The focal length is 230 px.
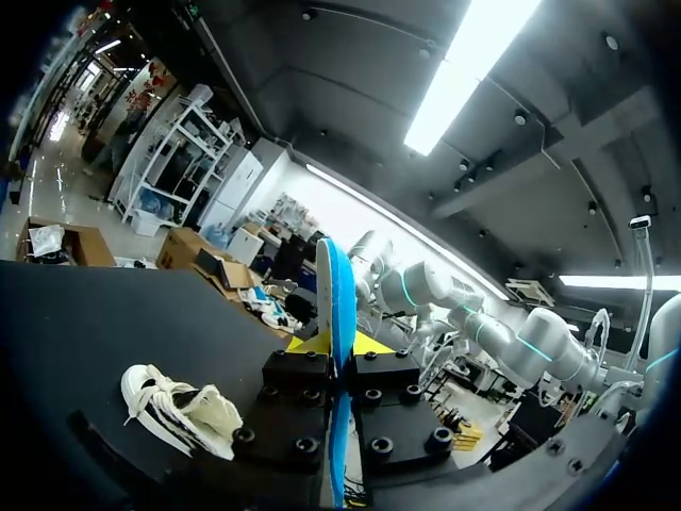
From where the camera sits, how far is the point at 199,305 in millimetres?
573

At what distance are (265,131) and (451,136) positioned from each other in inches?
156.70

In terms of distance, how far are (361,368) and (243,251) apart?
4204mm

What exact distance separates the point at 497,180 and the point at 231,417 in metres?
3.150

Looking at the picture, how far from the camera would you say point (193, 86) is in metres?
2.162

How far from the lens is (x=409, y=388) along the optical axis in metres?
0.067

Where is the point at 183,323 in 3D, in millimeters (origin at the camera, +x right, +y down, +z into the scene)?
(-399, 184, 439)

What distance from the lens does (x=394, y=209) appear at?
467.0 centimetres

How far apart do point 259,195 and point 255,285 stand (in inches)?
142.95

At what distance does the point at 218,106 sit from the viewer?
3516 millimetres

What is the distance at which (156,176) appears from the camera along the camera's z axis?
208.6cm

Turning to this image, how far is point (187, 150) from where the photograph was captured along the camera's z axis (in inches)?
100.03

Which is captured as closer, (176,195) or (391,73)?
(391,73)

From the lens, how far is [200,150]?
2.827 metres

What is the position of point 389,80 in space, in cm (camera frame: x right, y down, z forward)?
(62.6, -224.9, 232.1)

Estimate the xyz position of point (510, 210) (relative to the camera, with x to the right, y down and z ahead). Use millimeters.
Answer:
(2988, -704, 3163)

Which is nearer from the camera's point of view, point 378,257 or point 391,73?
point 378,257

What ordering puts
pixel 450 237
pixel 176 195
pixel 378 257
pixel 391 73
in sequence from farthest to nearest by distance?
pixel 450 237 > pixel 176 195 > pixel 391 73 > pixel 378 257

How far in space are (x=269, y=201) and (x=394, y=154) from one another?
3020mm

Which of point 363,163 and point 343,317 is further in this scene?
point 363,163

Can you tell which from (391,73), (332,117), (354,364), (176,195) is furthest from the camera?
(332,117)

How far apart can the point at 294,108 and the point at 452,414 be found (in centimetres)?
583.7

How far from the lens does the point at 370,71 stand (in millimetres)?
2331
